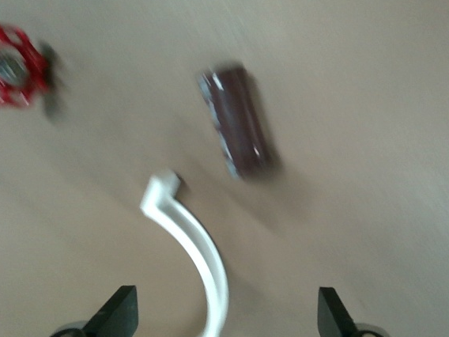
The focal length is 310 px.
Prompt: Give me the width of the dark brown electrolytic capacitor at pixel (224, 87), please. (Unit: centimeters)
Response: 2.5 cm

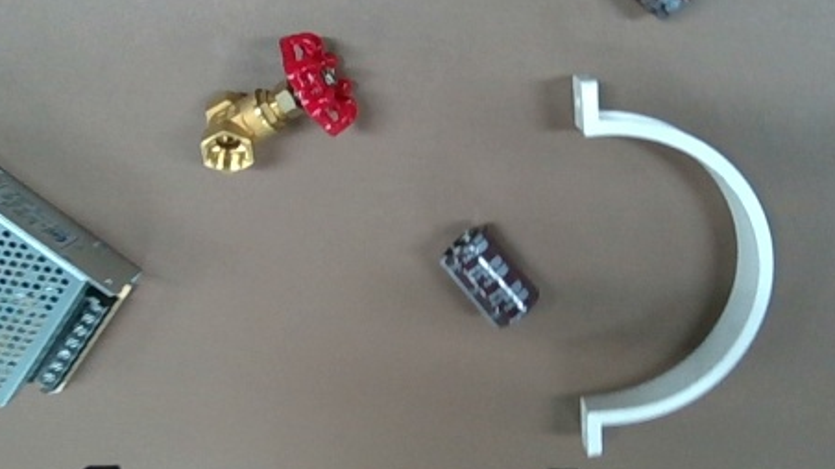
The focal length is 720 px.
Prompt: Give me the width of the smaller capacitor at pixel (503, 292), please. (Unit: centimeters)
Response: 2.7 cm

